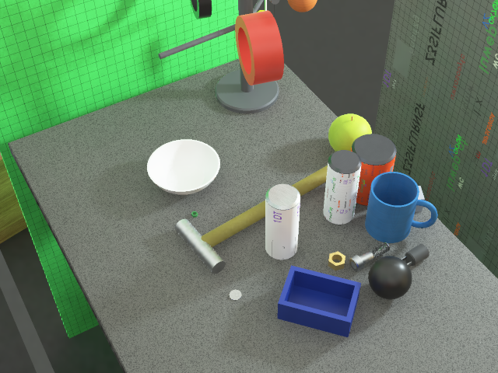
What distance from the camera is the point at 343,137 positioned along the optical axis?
4.316ft

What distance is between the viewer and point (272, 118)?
4.717 ft

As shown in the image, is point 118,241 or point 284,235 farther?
point 118,241

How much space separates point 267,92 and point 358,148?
0.312 meters

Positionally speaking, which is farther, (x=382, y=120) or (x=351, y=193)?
(x=382, y=120)

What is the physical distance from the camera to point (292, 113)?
4.745ft

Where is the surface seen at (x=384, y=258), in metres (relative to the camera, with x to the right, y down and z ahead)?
(0.208, 0.110, 1.130)

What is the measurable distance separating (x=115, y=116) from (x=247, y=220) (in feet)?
1.274

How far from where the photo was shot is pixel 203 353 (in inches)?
42.98

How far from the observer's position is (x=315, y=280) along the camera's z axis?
1.140 m

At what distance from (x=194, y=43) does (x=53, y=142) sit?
0.334 m

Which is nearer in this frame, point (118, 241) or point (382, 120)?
point (118, 241)

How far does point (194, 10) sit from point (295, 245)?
0.514 meters

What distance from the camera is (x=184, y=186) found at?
1314 mm

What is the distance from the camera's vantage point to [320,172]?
1.304 meters

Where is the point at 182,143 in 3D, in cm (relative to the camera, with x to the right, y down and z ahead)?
(-12.1, -7.9, 134.6)

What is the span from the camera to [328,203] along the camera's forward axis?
1.224m
